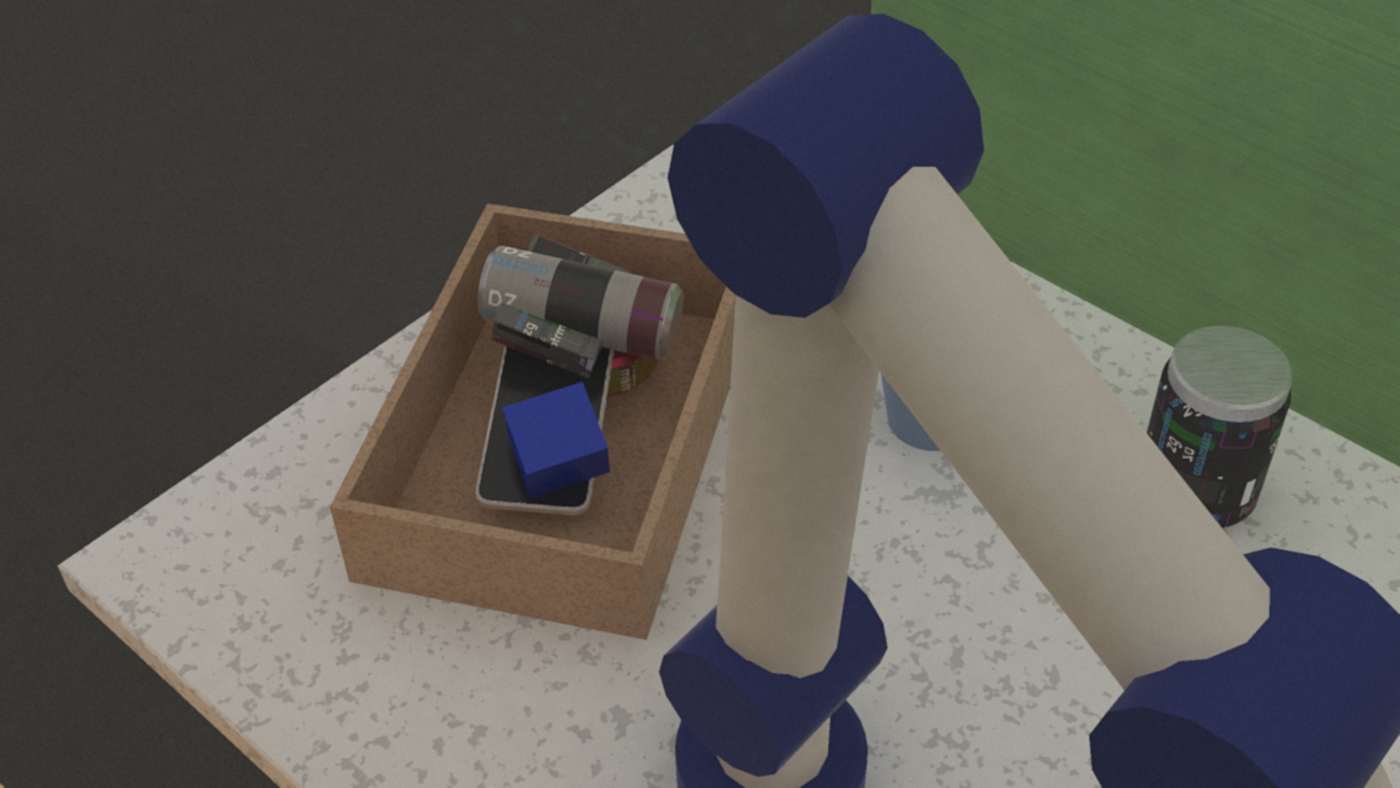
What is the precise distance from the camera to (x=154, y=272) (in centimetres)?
272.2

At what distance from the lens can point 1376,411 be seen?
144.0 cm

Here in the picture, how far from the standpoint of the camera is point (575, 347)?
3.800 ft

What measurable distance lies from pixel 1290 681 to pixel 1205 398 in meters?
0.494

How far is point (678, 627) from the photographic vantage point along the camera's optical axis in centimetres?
108.4

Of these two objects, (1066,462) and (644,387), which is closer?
(1066,462)

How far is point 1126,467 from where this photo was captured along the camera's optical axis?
0.610m

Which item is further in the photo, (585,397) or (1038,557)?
(585,397)

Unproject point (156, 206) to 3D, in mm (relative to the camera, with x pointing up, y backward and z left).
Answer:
(310, -2837, 898)

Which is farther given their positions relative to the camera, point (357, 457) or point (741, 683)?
point (357, 457)

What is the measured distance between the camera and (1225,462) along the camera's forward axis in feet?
3.539

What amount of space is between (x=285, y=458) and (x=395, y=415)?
0.115m

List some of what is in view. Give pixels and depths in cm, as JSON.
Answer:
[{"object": "jar", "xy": [1222, 416], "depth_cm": 105.6}, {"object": "can", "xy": [584, 300], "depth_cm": 115.5}]

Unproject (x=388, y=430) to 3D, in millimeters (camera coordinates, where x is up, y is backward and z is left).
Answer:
(-24, -1114, 202)

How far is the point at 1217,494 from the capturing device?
110.1cm

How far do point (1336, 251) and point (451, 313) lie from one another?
710 mm

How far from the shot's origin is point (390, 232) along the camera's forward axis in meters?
2.782

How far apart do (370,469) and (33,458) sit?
5.063ft
